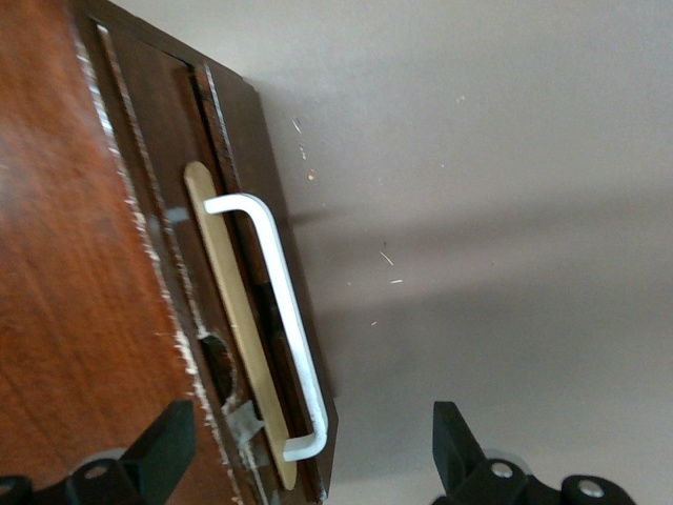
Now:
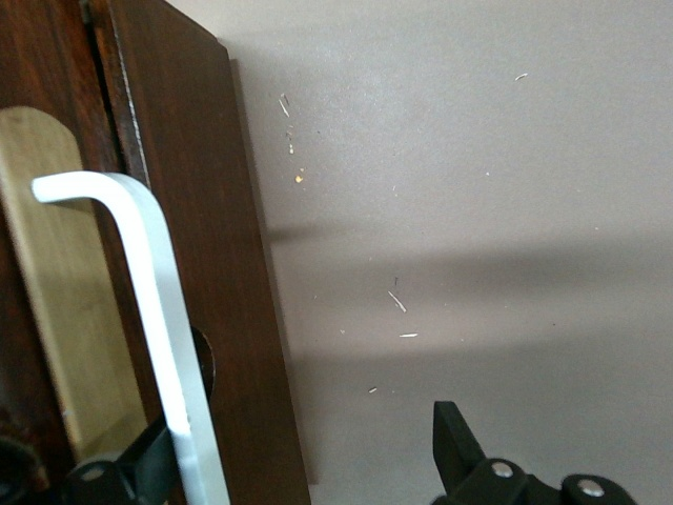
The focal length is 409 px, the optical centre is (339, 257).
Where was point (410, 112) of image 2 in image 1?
[387, 125]
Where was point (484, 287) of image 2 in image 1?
[445, 243]
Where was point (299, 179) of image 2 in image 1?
[310, 177]
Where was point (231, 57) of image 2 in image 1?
[256, 91]
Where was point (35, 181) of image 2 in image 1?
[205, 202]
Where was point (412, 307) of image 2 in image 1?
[398, 261]
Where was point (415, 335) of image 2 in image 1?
[401, 280]
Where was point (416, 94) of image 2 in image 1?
[391, 113]
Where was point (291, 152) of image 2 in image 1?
[304, 157]
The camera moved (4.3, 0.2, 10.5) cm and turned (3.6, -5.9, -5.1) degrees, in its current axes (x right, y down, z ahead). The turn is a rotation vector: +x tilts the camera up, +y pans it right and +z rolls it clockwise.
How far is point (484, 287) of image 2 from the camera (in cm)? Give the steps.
Match in image 1: (445, 243)
Lens distortion: small
Without the rotation = (445, 243) rotated by (-3.6, 5.9, 5.1) degrees = (491, 280)
Disparity in x = 491 - 484 = 7 px, too small to triangulate
Estimated depth ≈ 25.2 cm
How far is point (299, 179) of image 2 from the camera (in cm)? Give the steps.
Match in image 1: (310, 177)
Lens distortion: small
Without the rotation = (310, 177) rotated by (-3.6, 5.9, 5.1) degrees = (358, 203)
Disparity in x = 358 - 299 = 59 px
Pixels from centre = 358 - 339 = 19 px
Depth = (focal length × move right - pixels from centre × move ahead) / disparity = (409 × 4.3 - 19 × 10.5) / 59 = (1758.7 - 199.5) / 59 = 1559.2 / 59 = 26.4 cm
